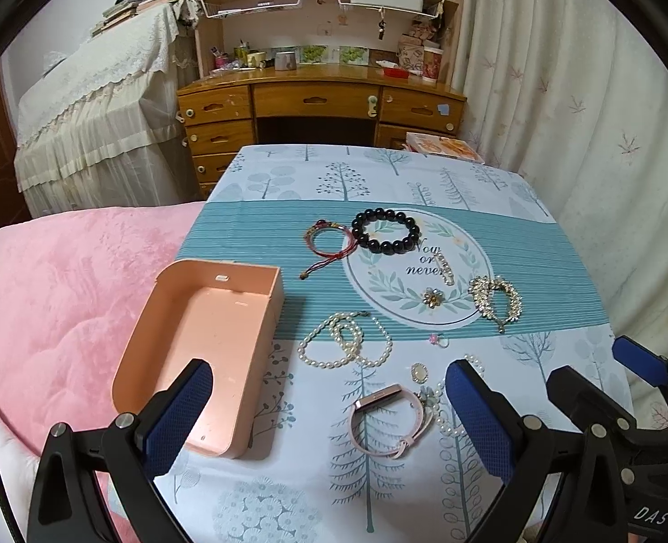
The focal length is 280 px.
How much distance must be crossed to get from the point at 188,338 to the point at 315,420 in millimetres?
153

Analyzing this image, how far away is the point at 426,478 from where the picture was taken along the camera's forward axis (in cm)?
17.7

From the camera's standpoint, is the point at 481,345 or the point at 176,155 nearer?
the point at 481,345

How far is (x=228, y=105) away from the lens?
921 millimetres

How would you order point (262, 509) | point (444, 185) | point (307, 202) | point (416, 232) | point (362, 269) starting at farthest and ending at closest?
1. point (444, 185)
2. point (307, 202)
3. point (416, 232)
4. point (362, 269)
5. point (262, 509)

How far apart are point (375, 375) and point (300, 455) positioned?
0.326 feet

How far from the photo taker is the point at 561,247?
38.3 cm

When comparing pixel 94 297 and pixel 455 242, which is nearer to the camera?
pixel 455 242

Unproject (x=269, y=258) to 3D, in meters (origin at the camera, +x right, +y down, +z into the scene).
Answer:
(-0.079, -0.017, 0.333)

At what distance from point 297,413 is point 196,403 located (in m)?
0.151

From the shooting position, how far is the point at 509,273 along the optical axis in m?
0.333

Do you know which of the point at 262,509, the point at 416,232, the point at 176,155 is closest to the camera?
the point at 262,509

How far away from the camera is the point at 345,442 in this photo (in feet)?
0.660

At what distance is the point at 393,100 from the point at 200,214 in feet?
2.895

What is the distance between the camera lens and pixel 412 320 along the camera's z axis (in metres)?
0.282

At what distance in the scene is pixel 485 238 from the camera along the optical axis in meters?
0.378

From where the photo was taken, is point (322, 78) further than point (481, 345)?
Yes

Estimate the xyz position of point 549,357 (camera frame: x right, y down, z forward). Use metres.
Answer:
(0.262, 0.100, 0.249)

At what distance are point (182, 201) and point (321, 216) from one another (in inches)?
45.15

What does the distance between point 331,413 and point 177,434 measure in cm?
17.1

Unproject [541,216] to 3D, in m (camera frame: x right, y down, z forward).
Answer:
(0.422, -0.117, 0.439)

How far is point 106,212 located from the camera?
60.0 cm

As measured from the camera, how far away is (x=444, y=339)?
26.7 cm
